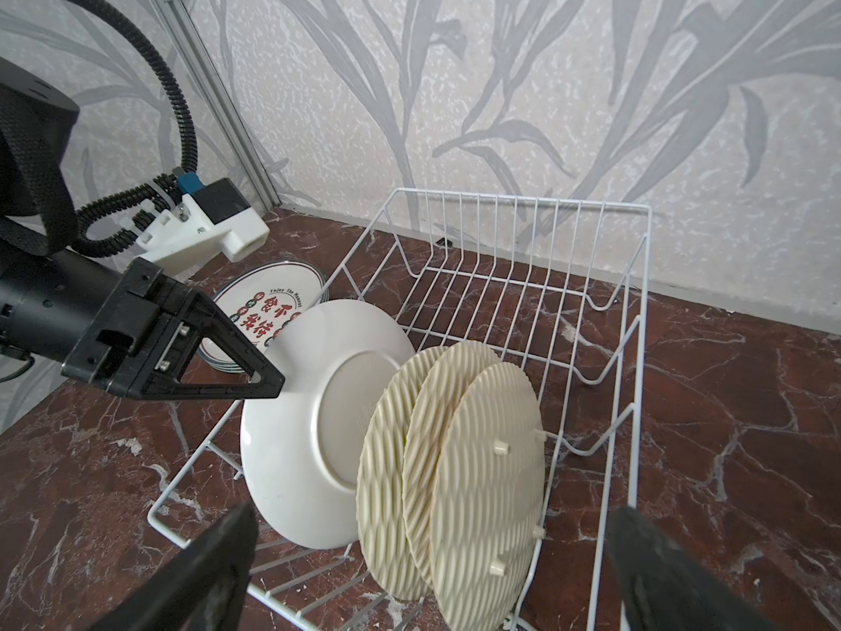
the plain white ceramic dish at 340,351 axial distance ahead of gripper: 194 millimetres
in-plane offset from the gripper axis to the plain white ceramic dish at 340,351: left 77 millimetres; down 70 millimetres
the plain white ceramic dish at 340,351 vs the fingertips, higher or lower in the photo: higher
